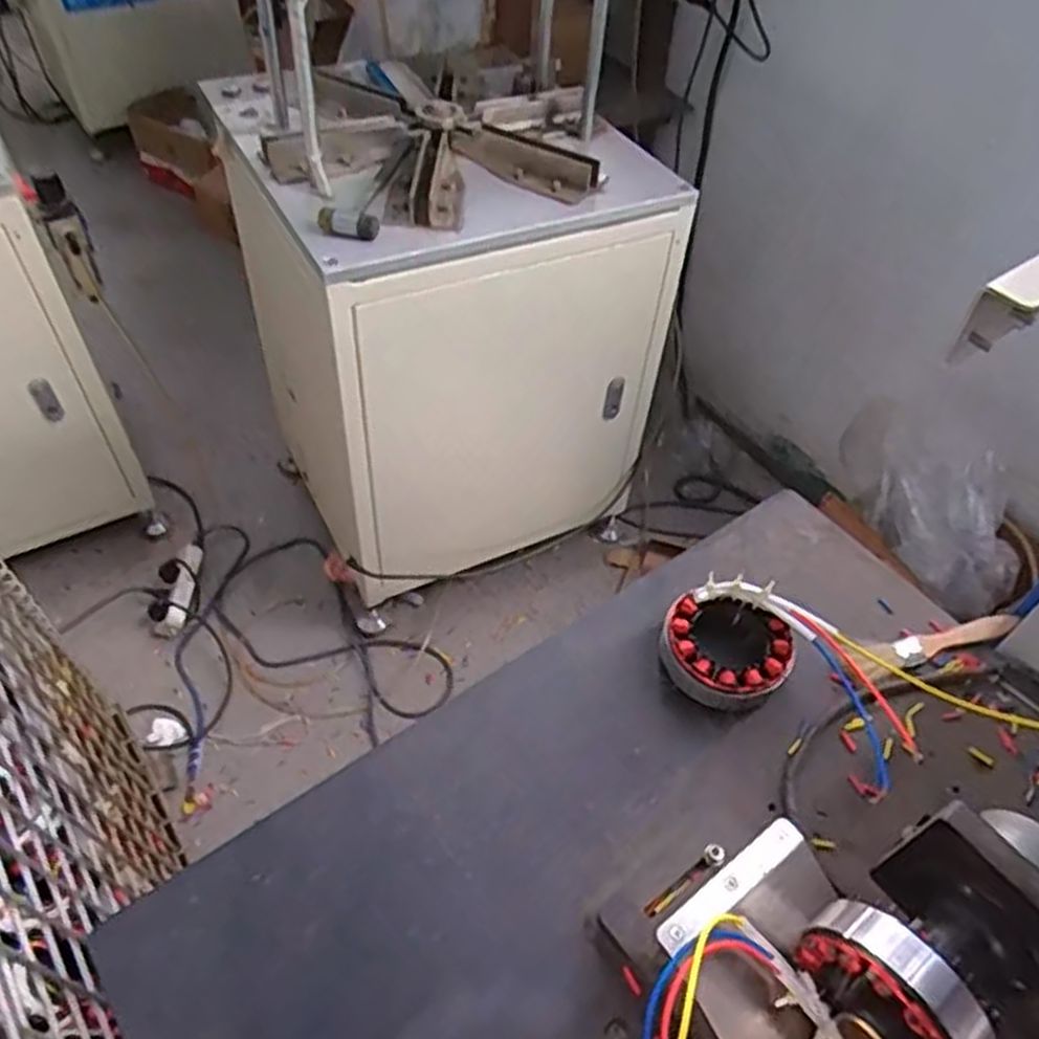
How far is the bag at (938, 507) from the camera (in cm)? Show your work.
Edge pixels: (853, 416), (1005, 599)
Actual span ≈ 37.0 cm
Span in pixels = √((1005 − 853)² + (599 − 416)²) = 238 px
Focal length ≈ 820 px
Depth = focal length × actual span / span in pixels = 820 × 37.0 / 238 = 127.5 cm
